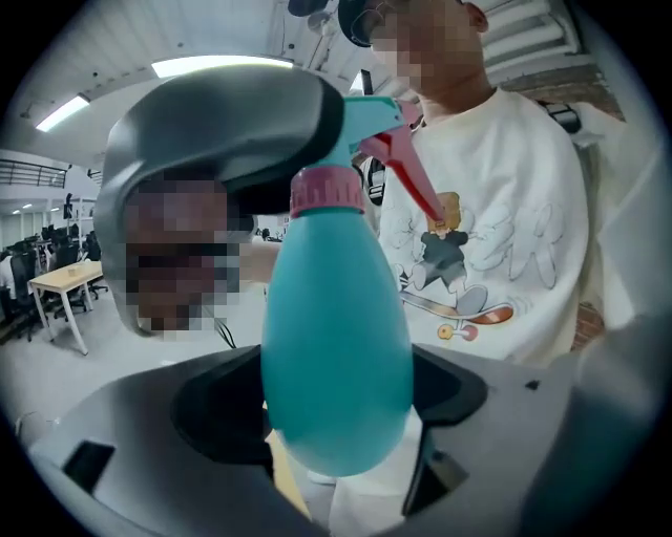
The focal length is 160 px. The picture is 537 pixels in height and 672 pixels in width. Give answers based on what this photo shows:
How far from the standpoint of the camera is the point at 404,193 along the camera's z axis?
0.633 feet

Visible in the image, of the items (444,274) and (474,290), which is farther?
(444,274)

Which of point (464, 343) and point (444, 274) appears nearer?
point (464, 343)

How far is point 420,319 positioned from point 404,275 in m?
0.053

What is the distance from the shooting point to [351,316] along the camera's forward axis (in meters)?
0.062

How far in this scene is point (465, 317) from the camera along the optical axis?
4.50 inches

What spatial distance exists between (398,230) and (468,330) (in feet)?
0.452

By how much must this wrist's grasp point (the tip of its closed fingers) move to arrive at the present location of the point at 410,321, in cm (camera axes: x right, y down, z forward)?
(7.1, 0.3, 4.5)

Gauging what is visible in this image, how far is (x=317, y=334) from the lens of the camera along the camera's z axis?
0.200 feet

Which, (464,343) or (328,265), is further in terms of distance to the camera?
(464,343)

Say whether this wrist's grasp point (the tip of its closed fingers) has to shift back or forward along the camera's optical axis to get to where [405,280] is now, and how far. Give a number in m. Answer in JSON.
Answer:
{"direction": "forward", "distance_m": 0.062}

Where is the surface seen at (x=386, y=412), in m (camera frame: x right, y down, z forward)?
(0.025, 0.070, 0.058)

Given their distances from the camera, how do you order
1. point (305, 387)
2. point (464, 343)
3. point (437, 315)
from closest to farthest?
point (305, 387)
point (464, 343)
point (437, 315)

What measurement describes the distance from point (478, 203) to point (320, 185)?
0.150 m

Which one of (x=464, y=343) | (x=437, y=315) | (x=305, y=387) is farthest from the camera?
(x=437, y=315)

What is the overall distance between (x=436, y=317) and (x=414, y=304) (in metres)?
0.027

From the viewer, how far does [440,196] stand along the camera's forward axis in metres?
0.149

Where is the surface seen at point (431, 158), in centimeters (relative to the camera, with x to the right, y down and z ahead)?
(12.0, -13.7, 15.7)

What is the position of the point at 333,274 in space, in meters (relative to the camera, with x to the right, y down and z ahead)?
(-0.001, 0.002, 0.065)

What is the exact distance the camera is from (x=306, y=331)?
0.062 metres

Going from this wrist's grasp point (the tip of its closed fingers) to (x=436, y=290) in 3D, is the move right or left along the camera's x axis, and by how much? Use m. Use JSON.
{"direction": "right", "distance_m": 0.095}

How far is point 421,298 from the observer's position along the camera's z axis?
0.153 metres

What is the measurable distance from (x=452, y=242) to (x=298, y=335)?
164 mm

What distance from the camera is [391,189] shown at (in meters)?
0.211

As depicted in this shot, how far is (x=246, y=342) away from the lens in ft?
5.911

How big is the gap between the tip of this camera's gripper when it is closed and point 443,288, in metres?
0.109

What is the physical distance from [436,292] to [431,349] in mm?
87
